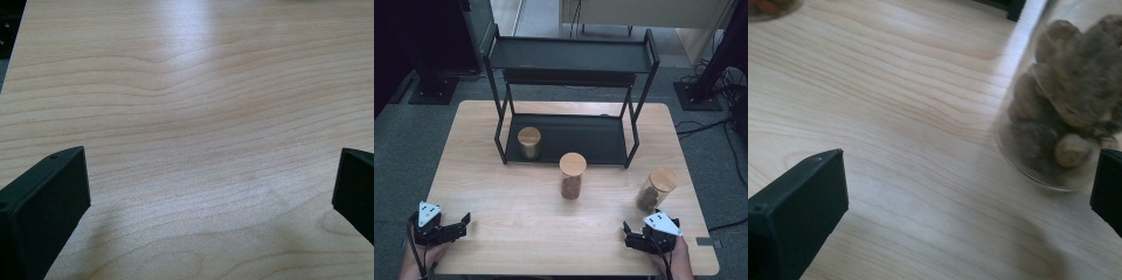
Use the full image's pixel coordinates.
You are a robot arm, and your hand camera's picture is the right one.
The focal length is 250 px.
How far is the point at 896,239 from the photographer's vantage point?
102 mm

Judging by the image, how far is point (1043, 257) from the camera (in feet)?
0.33

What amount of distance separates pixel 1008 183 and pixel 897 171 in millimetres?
53

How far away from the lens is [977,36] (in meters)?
0.19

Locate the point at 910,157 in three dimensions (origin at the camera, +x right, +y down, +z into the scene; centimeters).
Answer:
(-1.1, 0.8, 12.4)

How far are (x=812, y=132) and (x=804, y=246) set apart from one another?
74 millimetres

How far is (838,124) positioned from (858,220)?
53 millimetres

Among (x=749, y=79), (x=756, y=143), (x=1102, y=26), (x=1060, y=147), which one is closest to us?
(x=1102, y=26)

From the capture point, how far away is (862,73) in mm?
155

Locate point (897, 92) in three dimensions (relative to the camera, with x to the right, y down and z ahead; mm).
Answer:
(-22, -27, 148)

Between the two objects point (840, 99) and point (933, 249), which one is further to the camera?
point (840, 99)

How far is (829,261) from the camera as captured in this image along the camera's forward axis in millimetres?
95

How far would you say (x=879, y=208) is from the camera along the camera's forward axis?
10.8 cm

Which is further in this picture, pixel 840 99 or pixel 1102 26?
pixel 840 99

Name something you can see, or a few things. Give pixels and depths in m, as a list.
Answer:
- jar (1074, 99): 0.084 m

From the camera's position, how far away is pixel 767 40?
165mm

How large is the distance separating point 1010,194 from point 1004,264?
31 millimetres

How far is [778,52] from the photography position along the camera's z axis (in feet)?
0.52
